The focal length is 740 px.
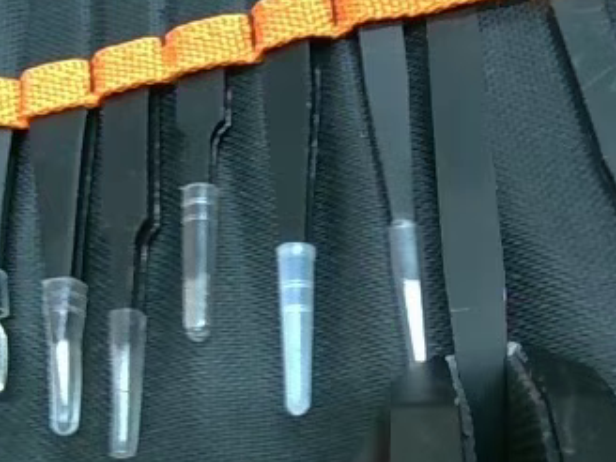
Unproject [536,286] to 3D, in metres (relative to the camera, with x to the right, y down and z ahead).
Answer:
(0.033, 0.008, 0.102)

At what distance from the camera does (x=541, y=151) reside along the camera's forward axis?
0.113 m

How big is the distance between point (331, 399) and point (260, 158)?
43mm

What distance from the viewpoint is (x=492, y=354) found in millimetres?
98

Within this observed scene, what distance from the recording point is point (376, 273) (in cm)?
11.2

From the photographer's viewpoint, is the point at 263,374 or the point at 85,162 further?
the point at 85,162

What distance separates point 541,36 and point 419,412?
7.5 cm

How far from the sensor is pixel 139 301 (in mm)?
123

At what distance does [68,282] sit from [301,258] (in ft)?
0.129

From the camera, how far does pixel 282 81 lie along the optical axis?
0.129 metres

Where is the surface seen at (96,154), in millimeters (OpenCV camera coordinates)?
(-37, -13, 139)

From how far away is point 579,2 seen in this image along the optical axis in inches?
4.70

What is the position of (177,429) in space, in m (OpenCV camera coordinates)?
(-0.019, 0.030, 0.113)

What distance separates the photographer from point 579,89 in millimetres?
114

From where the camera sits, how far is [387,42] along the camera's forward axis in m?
0.126

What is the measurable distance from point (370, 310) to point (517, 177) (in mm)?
30

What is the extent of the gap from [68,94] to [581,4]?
0.297ft

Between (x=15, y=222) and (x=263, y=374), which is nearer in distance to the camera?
(x=263, y=374)

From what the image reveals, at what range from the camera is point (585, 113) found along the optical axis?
4.43 inches

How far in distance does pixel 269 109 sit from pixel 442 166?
3.2cm
